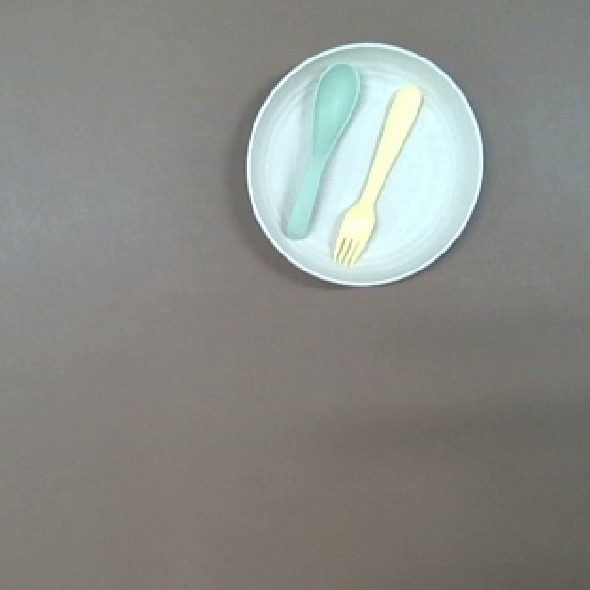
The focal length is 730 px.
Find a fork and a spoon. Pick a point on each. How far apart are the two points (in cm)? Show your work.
Fork: at (355, 229), depth ≈ 63.7 cm
Spoon: at (338, 83), depth ≈ 61.0 cm
Gap across the image ≈ 11.8 cm
Depth gap = 63.7 - 61.0 = 2.7 cm
Distance = sqrt(gap across the image^2 + depth gap^2) = sqrt(11.8^2 + 2.7^2) = 12.1 cm
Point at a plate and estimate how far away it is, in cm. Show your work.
Pixel: (426, 200)
Opposite edges: (364, 44), (364, 285)
Apparent span = 285 - 44 = 241 px
Real span ≈ 20.3 cm
Depth = focal length * real span / apparent span = 730 * 20.3 / 241 = 61.5 cm
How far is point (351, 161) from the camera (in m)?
0.636
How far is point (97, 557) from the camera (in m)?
0.697
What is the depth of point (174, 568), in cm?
69.7
